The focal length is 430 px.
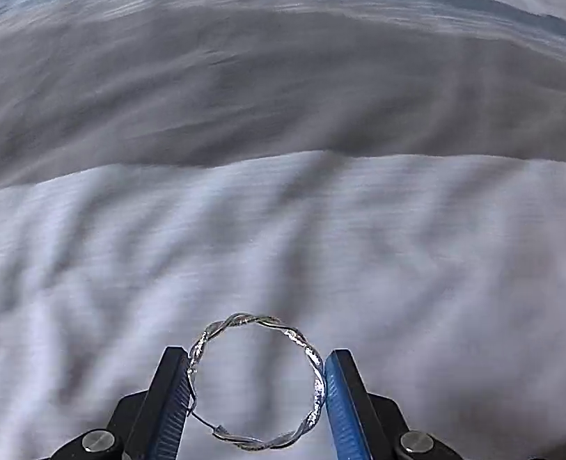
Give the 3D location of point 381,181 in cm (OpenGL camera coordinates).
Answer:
(5.5, 2.7, -23.2)

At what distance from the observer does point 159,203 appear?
0.199 meters

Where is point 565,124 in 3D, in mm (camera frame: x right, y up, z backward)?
(249, 95, -309)

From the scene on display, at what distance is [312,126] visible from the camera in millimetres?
242

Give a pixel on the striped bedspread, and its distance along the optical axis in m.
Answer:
[177, 69], 0.249 m

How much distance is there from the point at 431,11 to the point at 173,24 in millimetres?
249

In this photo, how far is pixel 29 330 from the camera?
0.517ft

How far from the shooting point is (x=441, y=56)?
12.52 inches

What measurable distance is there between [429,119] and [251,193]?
0.139 metres

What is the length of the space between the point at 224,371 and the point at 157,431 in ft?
0.286

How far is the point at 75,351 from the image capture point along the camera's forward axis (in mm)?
158

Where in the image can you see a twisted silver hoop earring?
(240,325)

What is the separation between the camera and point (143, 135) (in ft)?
0.717

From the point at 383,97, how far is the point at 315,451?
217 mm

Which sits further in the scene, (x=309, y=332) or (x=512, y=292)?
(x=512, y=292)

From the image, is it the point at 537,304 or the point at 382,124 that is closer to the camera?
the point at 537,304

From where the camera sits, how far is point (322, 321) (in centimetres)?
18.5

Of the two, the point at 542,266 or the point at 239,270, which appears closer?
the point at 239,270

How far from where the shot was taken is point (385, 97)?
27.0 cm
